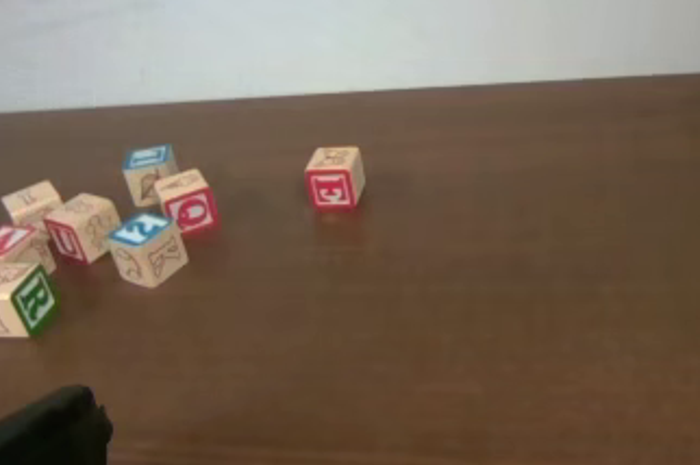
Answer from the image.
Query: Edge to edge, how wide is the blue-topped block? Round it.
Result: 4 cm
